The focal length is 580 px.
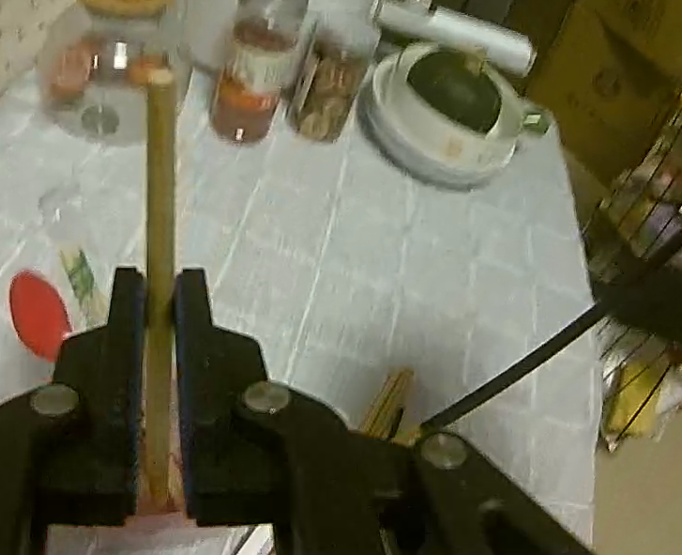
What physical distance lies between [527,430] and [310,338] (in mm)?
197

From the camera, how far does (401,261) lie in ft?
1.643

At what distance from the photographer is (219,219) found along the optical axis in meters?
0.454

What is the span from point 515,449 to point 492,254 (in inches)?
7.60

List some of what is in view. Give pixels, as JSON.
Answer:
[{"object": "wooden chopstick", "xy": [157, 208]}]

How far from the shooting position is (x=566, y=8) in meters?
1.135

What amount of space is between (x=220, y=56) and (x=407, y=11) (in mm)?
215

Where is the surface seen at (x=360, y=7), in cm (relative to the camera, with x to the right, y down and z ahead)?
(2.9, -25.6, 52.1)

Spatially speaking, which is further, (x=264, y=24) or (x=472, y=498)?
(x=264, y=24)

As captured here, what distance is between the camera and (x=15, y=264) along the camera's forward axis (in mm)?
357

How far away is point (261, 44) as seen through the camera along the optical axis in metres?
0.440

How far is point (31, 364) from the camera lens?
12.74 inches

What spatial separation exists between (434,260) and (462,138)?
0.379ft

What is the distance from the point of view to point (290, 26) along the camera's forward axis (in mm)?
437

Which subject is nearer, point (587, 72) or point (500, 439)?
point (500, 439)

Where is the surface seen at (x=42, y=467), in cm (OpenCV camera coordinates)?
(-3.7, 2.8, 6.8)

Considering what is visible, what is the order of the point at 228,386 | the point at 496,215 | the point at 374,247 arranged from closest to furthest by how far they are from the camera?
1. the point at 228,386
2. the point at 374,247
3. the point at 496,215

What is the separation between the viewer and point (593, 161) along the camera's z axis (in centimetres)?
124.3
